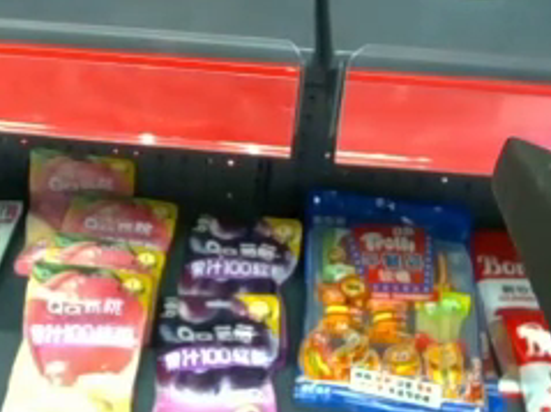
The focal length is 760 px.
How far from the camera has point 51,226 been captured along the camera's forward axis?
718mm

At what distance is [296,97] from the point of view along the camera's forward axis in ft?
1.103

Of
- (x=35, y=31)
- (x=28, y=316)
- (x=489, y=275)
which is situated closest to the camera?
(x=35, y=31)

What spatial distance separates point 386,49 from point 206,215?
0.450 metres

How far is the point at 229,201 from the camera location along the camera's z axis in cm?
78.3

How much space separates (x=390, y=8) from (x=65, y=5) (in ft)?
0.501

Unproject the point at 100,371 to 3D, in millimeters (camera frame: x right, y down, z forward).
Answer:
(-152, 144, 645)

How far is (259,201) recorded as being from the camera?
78.6cm

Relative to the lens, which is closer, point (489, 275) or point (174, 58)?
point (174, 58)

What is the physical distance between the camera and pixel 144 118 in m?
0.334

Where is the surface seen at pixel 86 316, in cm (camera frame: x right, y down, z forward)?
(-16.9, 9.9, 66.1)

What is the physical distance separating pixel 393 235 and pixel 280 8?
0.434 m

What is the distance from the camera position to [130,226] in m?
0.730

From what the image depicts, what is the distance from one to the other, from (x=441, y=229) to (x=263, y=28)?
47.8cm

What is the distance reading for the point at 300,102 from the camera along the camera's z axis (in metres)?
0.338

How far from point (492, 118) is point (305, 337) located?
37.8 cm

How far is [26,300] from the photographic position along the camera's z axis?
700 millimetres

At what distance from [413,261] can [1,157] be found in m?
0.432

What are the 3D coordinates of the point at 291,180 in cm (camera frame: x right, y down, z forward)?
(1.3, -2.6, 78.3)

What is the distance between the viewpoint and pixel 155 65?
327 millimetres

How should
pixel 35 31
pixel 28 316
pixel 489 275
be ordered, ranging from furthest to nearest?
pixel 489 275
pixel 28 316
pixel 35 31

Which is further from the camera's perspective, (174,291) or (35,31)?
(174,291)

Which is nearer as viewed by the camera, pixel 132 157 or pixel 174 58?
pixel 174 58
